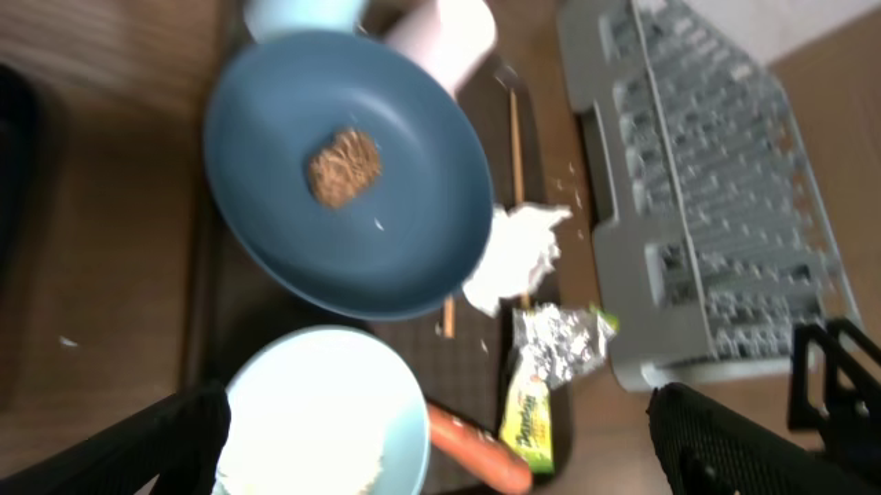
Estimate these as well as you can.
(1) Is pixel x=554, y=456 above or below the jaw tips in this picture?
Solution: In the picture, pixel x=554, y=456 is below the jaw tips.
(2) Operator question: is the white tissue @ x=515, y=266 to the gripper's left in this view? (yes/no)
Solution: no
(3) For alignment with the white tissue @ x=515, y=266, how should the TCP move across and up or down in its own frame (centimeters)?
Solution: Move the gripper 6 centimeters right and 11 centimeters down.
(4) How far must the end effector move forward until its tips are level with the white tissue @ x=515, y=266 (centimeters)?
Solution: Approximately 27 centimeters.
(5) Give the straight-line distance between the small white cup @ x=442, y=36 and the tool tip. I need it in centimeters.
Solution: I'd put it at 30 centimeters.
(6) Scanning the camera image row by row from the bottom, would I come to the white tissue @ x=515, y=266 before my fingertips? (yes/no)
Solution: No.
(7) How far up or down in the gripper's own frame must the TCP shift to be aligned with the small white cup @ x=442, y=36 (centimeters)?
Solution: You'd move 7 centimeters up.
